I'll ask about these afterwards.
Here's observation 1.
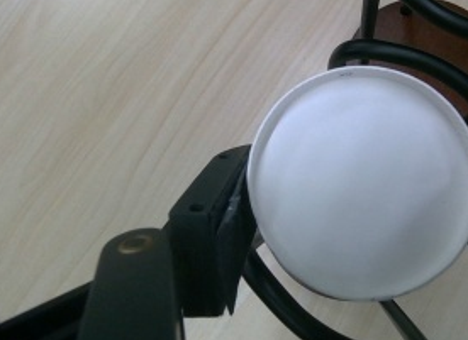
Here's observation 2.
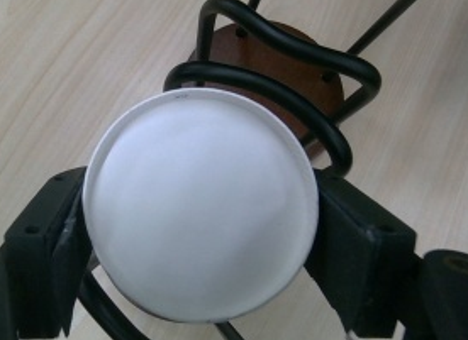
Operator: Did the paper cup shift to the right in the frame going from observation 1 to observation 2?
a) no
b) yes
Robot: a
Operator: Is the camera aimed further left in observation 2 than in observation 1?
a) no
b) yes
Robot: a
